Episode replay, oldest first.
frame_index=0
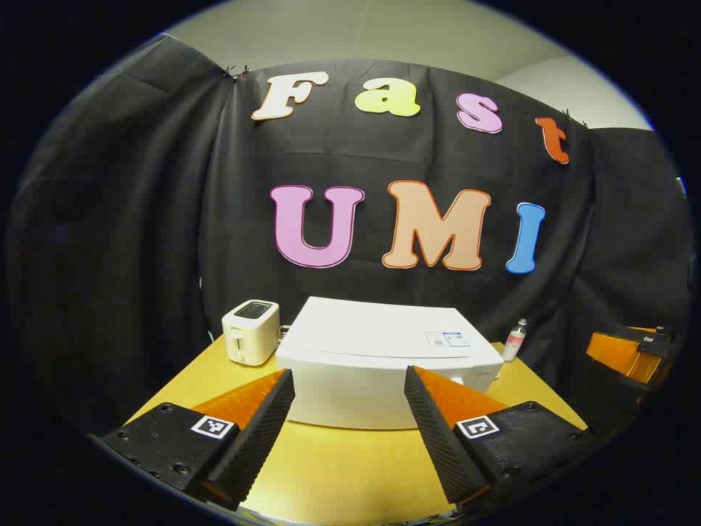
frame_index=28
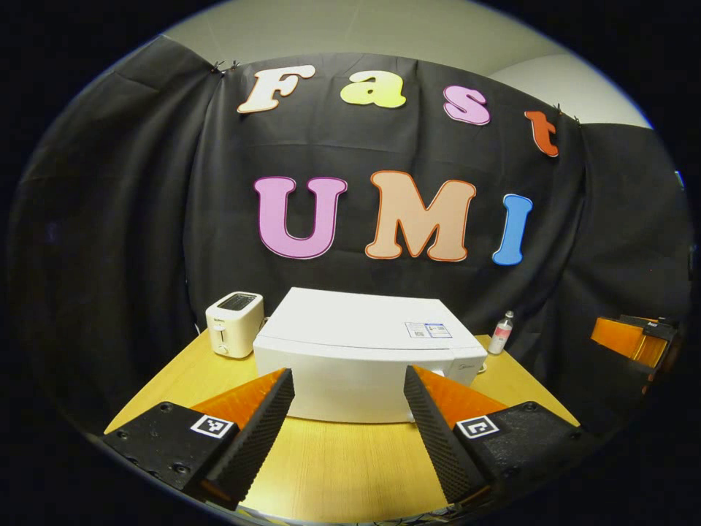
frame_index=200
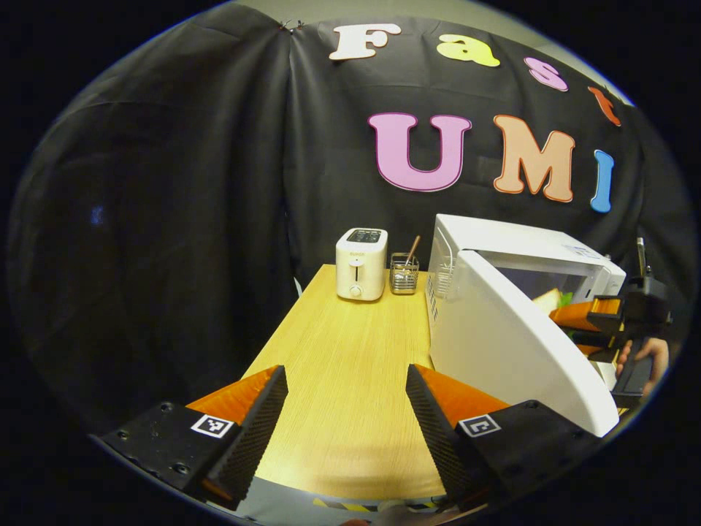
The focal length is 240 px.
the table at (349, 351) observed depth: 42 centimeters
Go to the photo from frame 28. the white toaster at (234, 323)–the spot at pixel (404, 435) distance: 50 centimeters
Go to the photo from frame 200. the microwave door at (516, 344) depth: 16 centimeters
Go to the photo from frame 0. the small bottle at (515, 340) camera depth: 58 centimeters
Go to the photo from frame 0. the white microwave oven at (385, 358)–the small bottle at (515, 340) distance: 56 centimeters
